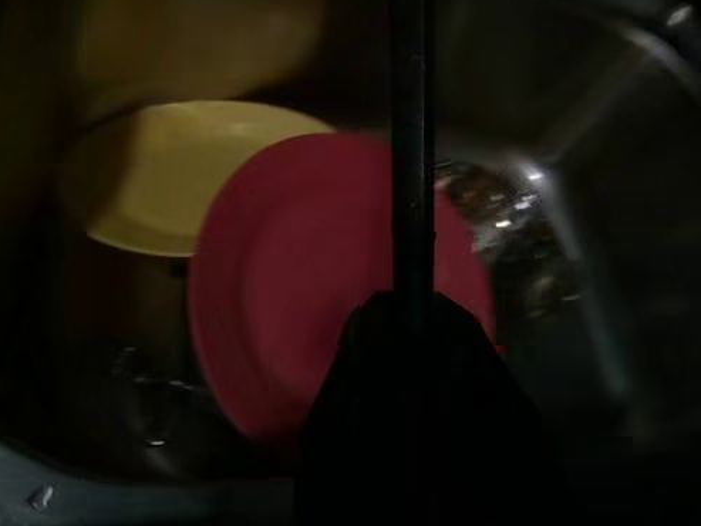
(1) At what distance from the camera does the surface at (508, 340) appear?
Solution: The distance between the lens and the surface at (508, 340) is 44.9cm.
(2) How far away does the surface at (46, 314) sit from the point where this was shot?
Solution: The z-distance from the camera to the surface at (46, 314) is 34.8cm.
(3) Tell me how far it is between the surface at (219, 319) and the surface at (653, 131).
Solution: In the real scene, the surface at (219, 319) and the surface at (653, 131) are separated by 38.4cm, point to point.
(4) whether the surface at (421, 280) is farther from the viewer than the surface at (219, 319)
Yes or no?
Solution: no
(5) Next, the distance between the surface at (477, 194) and the surface at (290, 172).
Solution: The estimated distance from the surface at (290, 172) to the surface at (477, 194) is 19.9cm.
